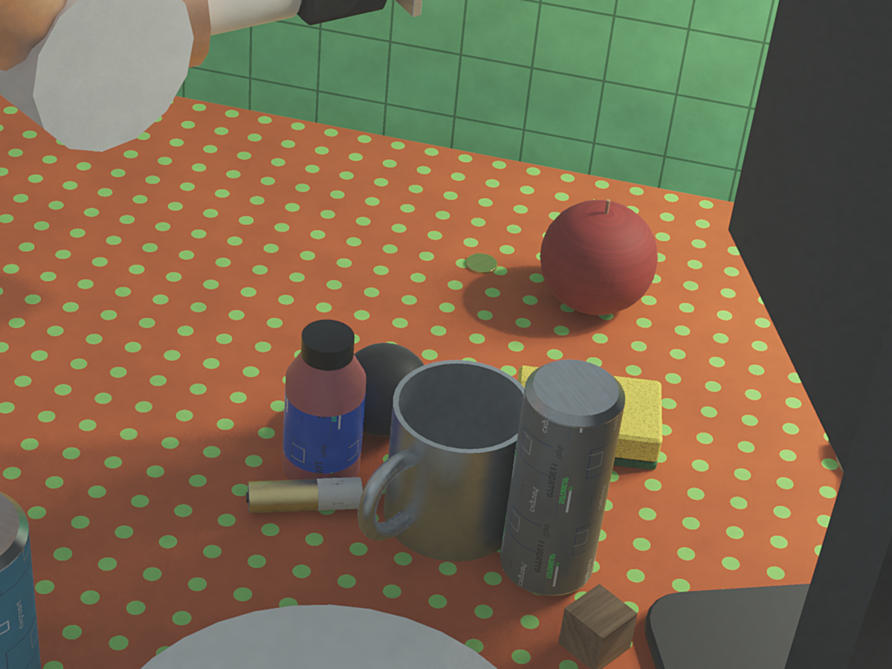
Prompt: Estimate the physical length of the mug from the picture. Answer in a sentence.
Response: Based on the photo, the length of the mug is estimated at 112 mm.

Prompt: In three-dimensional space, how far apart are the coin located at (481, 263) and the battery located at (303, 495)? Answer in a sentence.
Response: As the crow flies, the coin located at (481, 263) to the battery located at (303, 495) is 275 mm.

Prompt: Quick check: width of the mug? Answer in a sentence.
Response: A gripper closing on the mug needs an opening of about 70 mm.

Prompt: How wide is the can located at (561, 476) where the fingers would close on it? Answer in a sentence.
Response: The width across the can located at (561, 476) works out to 52 mm.

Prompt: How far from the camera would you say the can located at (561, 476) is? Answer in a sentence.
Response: The distance between the camera and the can located at (561, 476) comes out to 939 mm.

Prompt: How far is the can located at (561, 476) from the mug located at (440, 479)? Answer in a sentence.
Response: Going straight from the can located at (561, 476) to the mug located at (440, 479) covers 75 mm.

